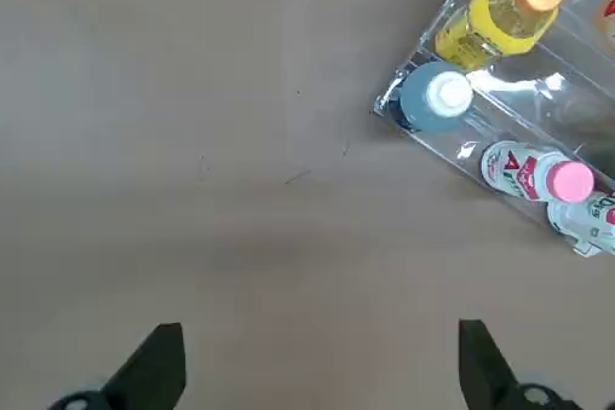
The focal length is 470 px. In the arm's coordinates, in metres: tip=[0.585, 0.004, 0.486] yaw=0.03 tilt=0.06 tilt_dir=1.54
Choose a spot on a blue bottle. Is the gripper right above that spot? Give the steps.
Blue bottle: pixel (431, 100)
Going straight down, the gripper lands at: (345, 180)
Offset right in the picture: about 0.079 m
Offset up in the picture: about 0.092 m
Picture right, in the arm's axes = (cos(yaw), sin(yaw)) = (cos(0.03), sin(0.03)) = (1.000, 0.030)
Picture up, in the arm's axes = (-sin(yaw), cos(yaw)) = (-0.030, 1.000)
Move = offset right * picture right + offset up * picture up = 0.079 * (1.000, 0.030) + 0.092 * (-0.030, 1.000) = (0.076, 0.094) m
New position = tip + move = (0.585, 0.004) + (0.076, 0.094) = (0.661, 0.098) m
Length of the move = sqrt(0.076^2 + 0.094^2) = 0.121 m
Lined up (within 0.02 m)? 0.121 >= 0.02, so no
